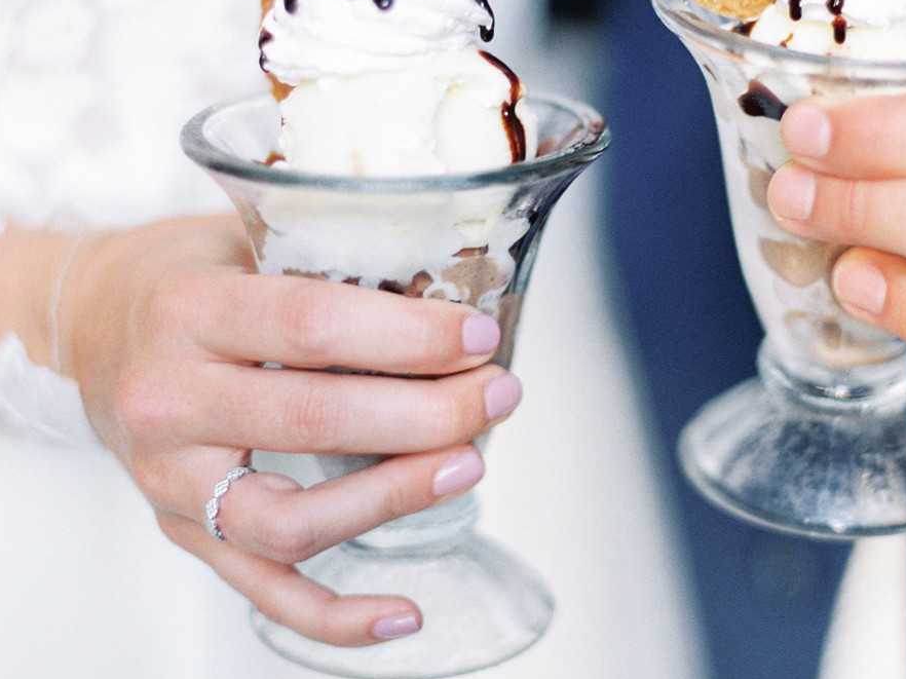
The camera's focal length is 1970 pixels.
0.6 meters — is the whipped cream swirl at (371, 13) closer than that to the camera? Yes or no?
Yes
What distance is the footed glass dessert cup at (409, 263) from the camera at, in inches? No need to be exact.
17 inches
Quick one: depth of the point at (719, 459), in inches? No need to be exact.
20 inches
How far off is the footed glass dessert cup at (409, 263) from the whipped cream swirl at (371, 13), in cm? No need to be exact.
5 centimeters
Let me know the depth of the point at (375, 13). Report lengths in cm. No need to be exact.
42 centimeters
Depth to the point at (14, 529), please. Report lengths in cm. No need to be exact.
54 centimeters
